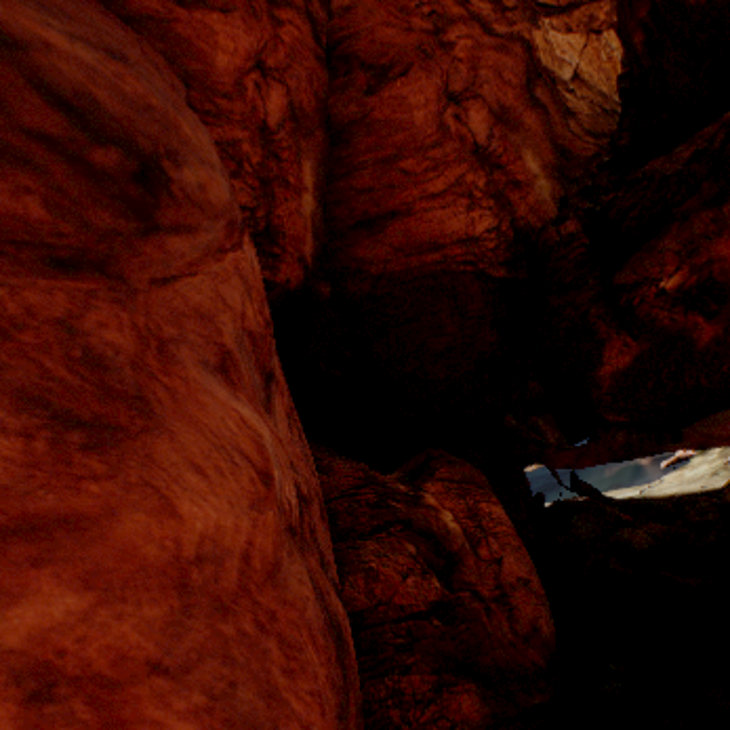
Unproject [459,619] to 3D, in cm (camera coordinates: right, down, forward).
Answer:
(200, 537, 1337)

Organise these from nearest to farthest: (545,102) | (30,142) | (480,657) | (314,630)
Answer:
(314,630), (30,142), (480,657), (545,102)

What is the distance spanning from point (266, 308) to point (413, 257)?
21.9 ft

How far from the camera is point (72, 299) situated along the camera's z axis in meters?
8.66

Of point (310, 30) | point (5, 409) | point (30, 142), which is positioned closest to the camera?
point (5, 409)

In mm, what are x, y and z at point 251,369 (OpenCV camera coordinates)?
(-1765, 147, 10896)

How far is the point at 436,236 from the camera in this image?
1741 cm

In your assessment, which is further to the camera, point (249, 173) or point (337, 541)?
point (249, 173)

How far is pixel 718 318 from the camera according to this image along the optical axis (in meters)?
12.9

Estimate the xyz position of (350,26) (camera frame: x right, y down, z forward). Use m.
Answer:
(-0.27, -7.87, 17.52)

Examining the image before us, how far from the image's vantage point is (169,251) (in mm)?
10485

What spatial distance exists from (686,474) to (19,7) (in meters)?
46.8

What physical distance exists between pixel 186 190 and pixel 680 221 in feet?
28.6

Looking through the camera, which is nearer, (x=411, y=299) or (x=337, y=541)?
(x=337, y=541)

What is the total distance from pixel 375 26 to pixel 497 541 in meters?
12.6

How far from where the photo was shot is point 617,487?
4911cm

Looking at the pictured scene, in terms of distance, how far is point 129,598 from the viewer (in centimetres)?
689

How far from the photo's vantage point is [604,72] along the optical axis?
20.4 meters

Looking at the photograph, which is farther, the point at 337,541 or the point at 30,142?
the point at 337,541

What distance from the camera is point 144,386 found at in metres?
8.48

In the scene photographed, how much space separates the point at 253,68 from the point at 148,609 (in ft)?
42.0

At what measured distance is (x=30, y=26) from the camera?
10.6 m

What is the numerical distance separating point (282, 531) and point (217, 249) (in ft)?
15.7
